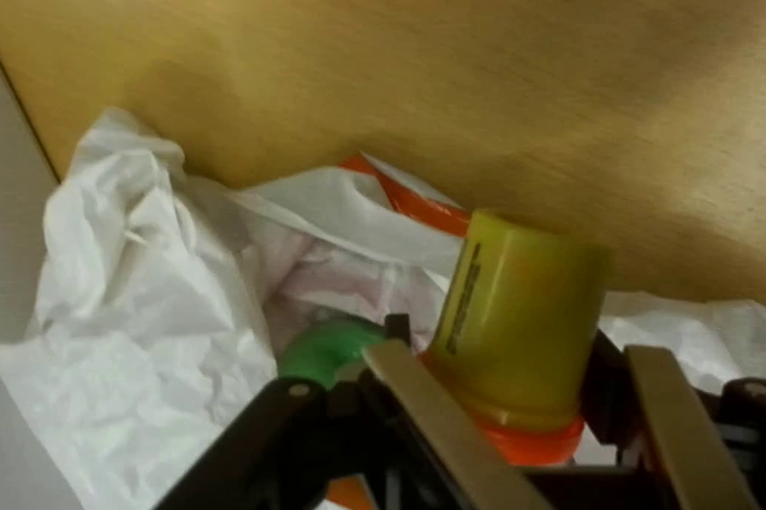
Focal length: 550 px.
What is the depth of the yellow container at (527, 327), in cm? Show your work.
True size ≈ 3.9 cm
Edges: (439, 319), (587, 363)
Apparent size = √((587 - 439)² + (363 - 319)²) = 154 px
Distance from the camera = focal length · true size / apparent size = 550 · 3.9 / 154 = 13.9 cm
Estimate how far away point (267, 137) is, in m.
0.298
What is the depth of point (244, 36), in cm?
27.8
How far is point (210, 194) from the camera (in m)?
0.295
